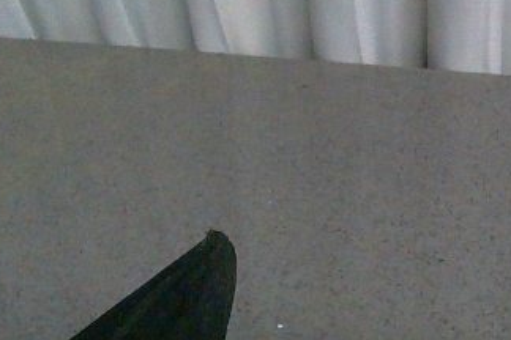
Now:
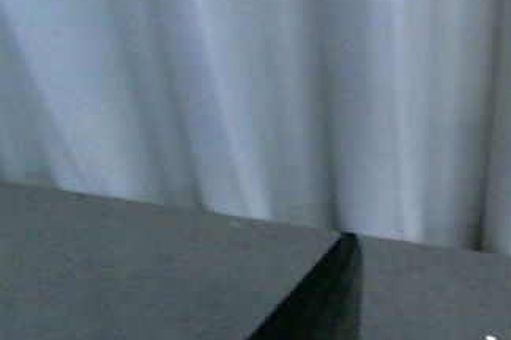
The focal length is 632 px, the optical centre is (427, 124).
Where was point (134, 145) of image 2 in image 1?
[265, 9]
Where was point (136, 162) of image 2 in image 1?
[265, 25]
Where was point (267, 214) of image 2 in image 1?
[376, 60]
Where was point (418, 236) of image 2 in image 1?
[498, 70]
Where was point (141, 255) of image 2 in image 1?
[283, 87]
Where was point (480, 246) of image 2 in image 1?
out of view
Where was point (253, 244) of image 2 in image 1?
[368, 79]
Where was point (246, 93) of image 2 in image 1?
out of view
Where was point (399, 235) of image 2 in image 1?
[484, 68]
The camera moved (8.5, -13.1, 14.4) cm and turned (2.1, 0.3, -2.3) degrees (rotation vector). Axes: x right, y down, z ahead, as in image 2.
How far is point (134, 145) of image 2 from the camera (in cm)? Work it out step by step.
Match in image 1: (265, 9)
Lens distortion: small
Corrected for the turn = (265, 9) rotated by (-2.1, -0.3, 2.3) degrees = (267, 26)
Shift in x = 267 - 134 = 133 px
Pixels from centre = 267 - 427 = -160 px
Depth = (focal length · move right - pixels from centre · move ahead) / shift = (632 · 8.5 - (-160) · 14.4) / 133 = (5372 - (-2304)) / 133 = 7676 / 133 = 57.7 cm
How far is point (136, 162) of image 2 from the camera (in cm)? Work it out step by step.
Match in image 1: (265, 25)
Lens distortion: small
Corrected for the turn = (265, 25) rotated by (-2.1, -0.3, 2.3) degrees = (266, 42)
Shift in x = 266 - 136 = 130 px
Pixels from centre = 266 - 427 = -161 px
Depth = (focal length · move right - pixels from centre · move ahead) / shift = (632 · 8.5 - (-161) · 14.4) / 130 = (5372 - (-2318.4)) / 130 = 7690.4 / 130 = 59.2 cm
